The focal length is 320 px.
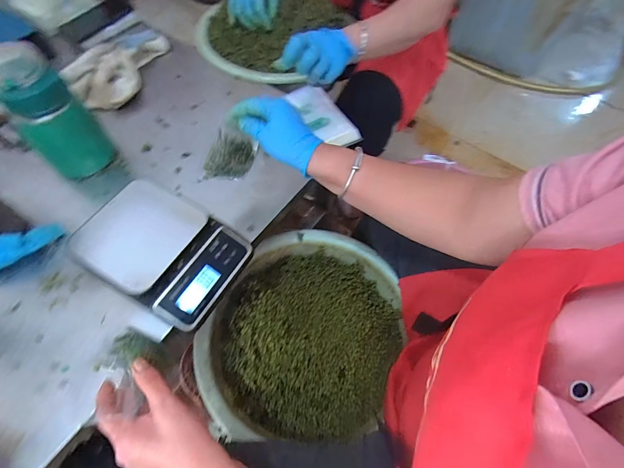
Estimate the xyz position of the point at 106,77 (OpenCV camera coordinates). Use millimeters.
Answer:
(-395, -301, 617)

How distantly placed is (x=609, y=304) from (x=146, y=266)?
1.498ft

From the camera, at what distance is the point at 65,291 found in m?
0.451

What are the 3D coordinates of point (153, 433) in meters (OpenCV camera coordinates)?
(-0.149, 0.187, 0.301)

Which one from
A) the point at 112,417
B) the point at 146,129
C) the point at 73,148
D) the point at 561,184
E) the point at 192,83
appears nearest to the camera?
the point at 561,184

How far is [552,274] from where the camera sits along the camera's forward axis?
224 mm

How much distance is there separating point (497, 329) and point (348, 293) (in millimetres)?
373

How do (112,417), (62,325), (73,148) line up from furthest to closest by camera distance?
(73,148) > (62,325) > (112,417)

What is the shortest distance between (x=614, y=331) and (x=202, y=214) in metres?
0.443

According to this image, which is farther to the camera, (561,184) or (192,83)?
(192,83)

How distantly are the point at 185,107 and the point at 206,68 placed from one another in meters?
0.121

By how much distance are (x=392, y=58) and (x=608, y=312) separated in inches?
24.54

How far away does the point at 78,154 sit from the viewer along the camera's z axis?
1.732 ft

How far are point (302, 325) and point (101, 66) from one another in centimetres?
61.3

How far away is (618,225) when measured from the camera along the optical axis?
8.02 inches

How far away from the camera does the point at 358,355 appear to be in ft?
1.703

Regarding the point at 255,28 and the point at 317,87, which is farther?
the point at 255,28

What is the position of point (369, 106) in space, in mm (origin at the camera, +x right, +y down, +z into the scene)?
(152, -336, 848)

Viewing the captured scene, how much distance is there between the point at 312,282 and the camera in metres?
0.617

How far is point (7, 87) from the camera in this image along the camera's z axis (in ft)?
1.364

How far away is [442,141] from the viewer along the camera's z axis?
1.271m

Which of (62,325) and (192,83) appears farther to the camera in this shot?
(192,83)

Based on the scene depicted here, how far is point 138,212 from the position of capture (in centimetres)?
46.1
